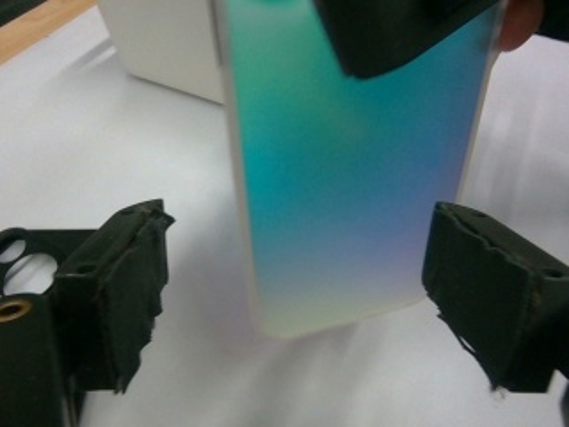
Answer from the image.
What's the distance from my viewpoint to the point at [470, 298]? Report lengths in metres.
0.09 m

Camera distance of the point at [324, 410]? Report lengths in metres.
0.18 m

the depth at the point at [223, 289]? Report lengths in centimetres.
21 cm

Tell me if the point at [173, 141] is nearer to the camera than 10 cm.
nope

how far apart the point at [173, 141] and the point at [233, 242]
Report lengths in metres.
0.10 m

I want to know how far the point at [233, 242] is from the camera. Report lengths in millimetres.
229 mm

